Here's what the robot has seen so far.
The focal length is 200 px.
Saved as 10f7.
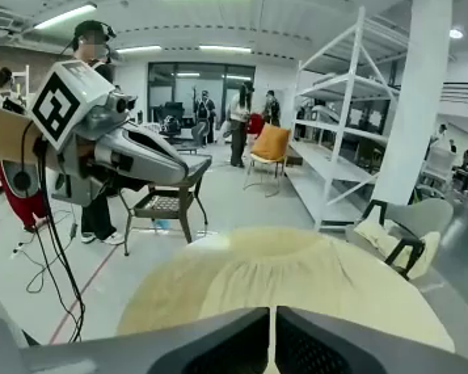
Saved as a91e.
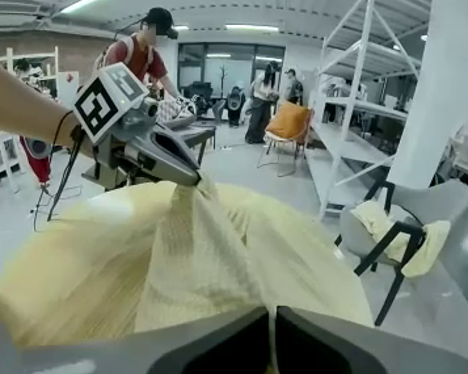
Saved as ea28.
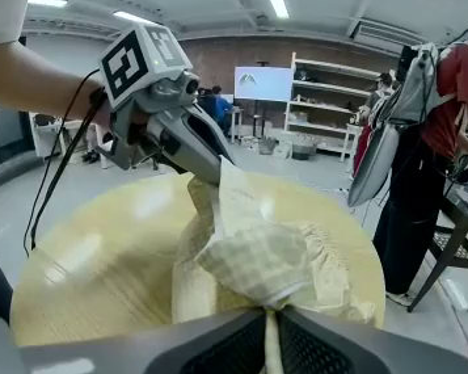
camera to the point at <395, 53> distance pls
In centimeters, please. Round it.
The depth is 317 cm.

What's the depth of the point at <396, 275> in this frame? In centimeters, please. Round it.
Somewhere near 76 cm.

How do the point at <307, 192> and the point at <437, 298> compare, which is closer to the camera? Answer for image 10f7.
The point at <437, 298> is nearer.

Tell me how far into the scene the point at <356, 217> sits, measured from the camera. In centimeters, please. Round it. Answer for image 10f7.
That's 181 cm.

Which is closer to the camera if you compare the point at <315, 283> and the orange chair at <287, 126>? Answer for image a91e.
The point at <315, 283> is closer.

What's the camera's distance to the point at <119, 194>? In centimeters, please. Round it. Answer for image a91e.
The camera is 41 cm from the point at <119, 194>.

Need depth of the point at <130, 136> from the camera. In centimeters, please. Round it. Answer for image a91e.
26 cm from the camera.

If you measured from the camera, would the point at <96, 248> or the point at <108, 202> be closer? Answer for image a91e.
The closer one is the point at <96, 248>.

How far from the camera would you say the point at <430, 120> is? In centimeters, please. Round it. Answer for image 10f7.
Estimated at 106 cm.

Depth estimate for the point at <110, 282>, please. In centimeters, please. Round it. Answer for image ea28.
It's roughly 25 cm from the lens.

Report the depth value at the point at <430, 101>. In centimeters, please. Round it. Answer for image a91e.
88 cm or so.

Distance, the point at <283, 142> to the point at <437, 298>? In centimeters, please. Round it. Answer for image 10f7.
Roughly 246 cm in a straight line.

